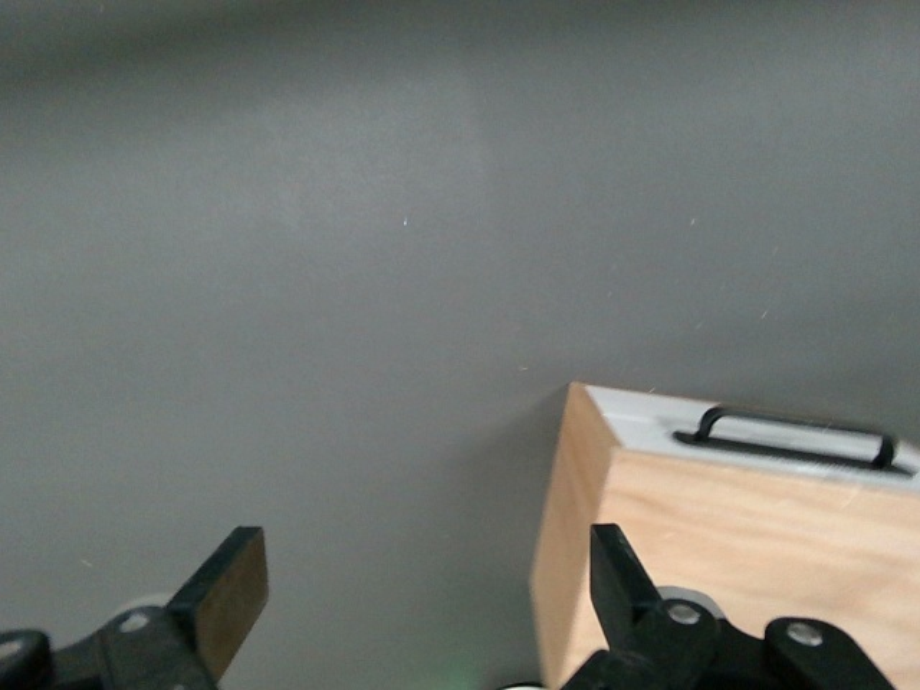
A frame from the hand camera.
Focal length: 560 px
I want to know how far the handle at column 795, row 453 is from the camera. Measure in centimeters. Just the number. 47.4
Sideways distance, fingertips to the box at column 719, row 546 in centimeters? right by 20.9
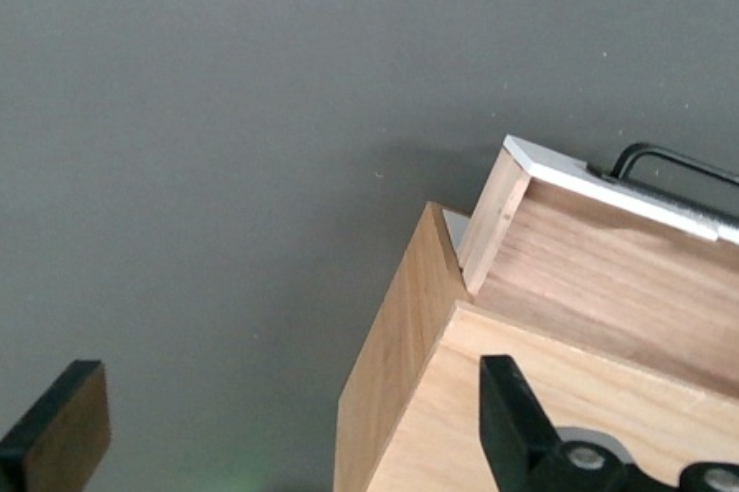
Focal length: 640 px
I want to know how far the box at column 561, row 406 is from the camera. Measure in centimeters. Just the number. 45.1
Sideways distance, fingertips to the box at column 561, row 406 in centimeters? right by 17.0
